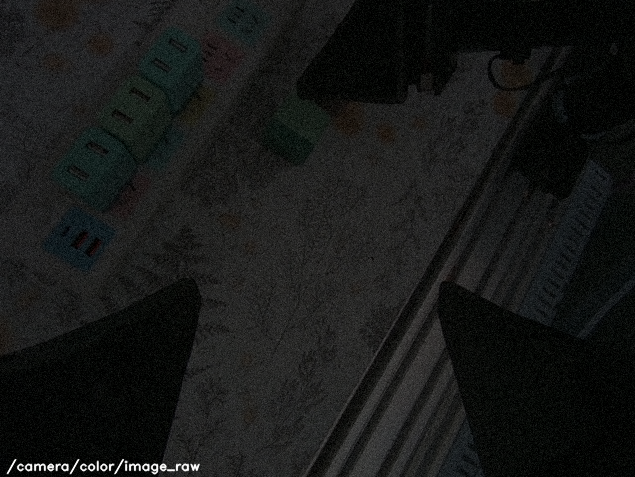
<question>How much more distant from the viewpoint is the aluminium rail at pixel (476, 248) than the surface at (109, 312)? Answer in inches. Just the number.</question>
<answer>3.4</answer>
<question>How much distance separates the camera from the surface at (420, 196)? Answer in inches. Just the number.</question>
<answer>14.3</answer>
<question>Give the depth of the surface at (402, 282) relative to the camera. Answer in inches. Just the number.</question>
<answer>13.6</answer>
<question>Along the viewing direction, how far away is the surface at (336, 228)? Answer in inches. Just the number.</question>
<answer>13.3</answer>
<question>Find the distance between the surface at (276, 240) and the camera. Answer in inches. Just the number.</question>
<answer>12.7</answer>
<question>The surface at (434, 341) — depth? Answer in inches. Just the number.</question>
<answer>13.6</answer>
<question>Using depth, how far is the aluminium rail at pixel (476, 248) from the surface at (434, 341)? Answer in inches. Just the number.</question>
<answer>3.9</answer>
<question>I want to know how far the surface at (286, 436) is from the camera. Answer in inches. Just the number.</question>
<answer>11.9</answer>
